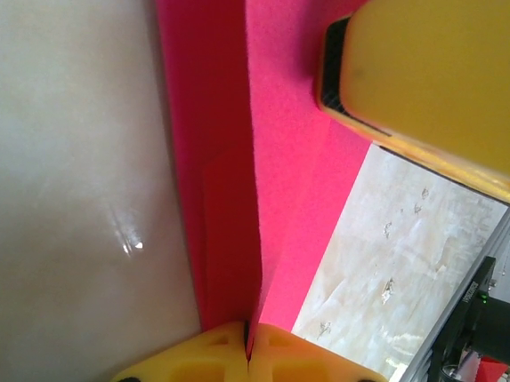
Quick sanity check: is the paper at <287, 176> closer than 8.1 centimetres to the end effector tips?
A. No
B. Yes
B. Yes
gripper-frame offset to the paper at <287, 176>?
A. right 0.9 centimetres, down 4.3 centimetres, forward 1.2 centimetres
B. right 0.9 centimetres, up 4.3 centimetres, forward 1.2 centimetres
B. right 0.9 centimetres, up 4.3 centimetres, forward 1.2 centimetres
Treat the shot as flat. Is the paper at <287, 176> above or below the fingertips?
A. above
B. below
A. above
